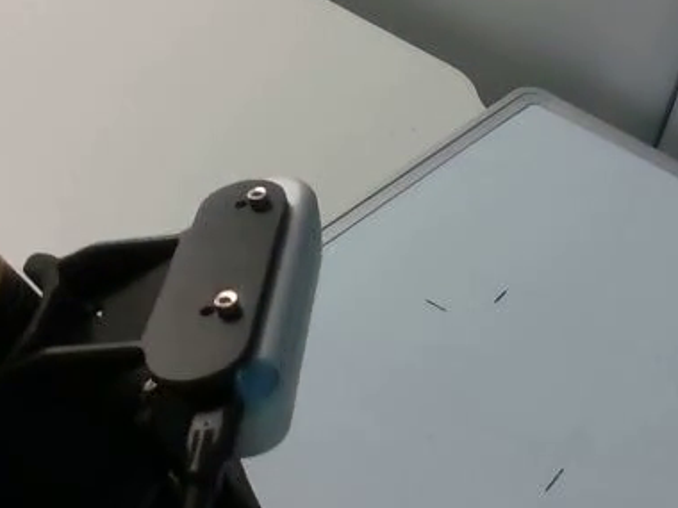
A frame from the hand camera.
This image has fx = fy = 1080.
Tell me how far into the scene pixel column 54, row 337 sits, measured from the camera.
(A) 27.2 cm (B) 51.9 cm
A
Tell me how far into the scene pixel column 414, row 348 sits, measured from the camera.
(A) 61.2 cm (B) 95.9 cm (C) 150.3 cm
A
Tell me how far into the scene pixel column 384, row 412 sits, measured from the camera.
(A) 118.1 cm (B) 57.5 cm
B
